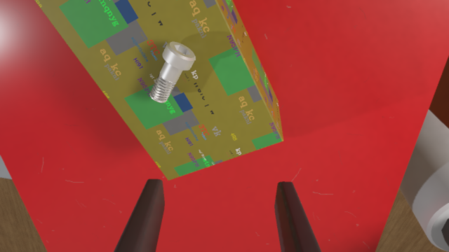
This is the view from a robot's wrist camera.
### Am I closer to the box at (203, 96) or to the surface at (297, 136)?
The box.

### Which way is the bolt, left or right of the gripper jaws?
Left.

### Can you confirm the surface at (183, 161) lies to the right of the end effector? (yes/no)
No.

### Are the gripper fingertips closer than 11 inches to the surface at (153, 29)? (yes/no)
Yes.

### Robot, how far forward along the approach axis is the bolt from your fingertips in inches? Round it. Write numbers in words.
Three inches.

